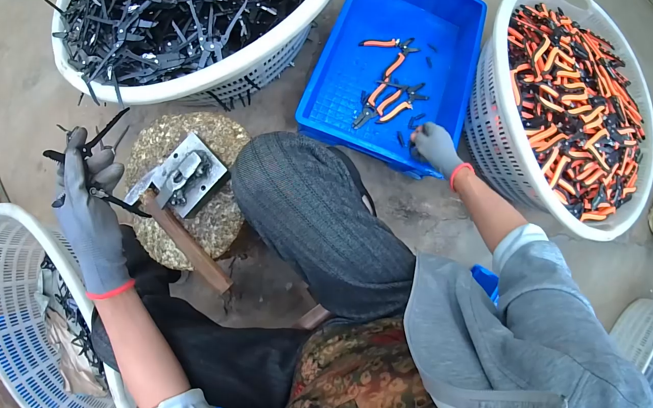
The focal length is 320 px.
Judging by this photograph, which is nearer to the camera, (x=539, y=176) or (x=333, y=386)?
(x=333, y=386)

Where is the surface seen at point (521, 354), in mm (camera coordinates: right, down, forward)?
(145, 115, 183)

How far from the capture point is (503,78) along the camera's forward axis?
0.468 metres

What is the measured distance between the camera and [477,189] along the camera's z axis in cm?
44.9

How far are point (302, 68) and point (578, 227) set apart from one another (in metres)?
0.762

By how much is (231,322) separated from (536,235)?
0.749 m

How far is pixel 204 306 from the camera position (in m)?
0.758

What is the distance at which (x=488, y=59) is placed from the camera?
0.589 metres

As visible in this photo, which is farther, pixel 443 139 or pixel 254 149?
pixel 443 139

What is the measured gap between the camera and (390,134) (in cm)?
77.3

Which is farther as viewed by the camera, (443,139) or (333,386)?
(443,139)

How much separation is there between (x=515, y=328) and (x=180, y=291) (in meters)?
0.760

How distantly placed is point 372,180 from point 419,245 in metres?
0.212

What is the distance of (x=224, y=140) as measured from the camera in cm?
44.1

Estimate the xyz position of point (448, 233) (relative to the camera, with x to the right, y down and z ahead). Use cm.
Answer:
(32.4, 8.1, 79.5)

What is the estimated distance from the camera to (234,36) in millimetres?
501

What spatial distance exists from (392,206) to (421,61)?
1.325ft

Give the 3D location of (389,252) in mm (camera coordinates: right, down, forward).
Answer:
(78, 60, 380)

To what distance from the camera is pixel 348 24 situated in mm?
748

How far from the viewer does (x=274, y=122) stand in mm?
738

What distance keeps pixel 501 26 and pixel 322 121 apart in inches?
18.53
